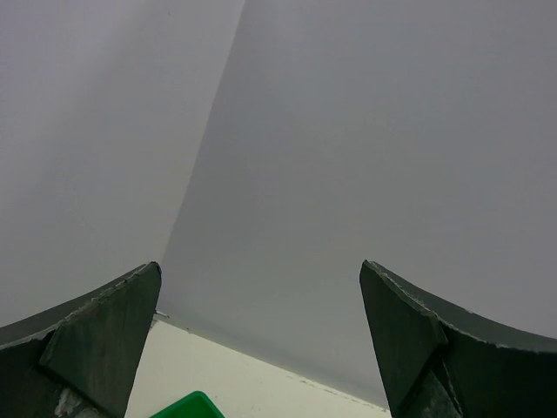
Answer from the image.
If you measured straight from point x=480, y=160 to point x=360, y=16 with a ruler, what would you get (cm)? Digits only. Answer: 41.2
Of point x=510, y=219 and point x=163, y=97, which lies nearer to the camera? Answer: point x=163, y=97
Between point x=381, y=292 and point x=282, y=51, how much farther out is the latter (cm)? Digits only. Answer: 61.9
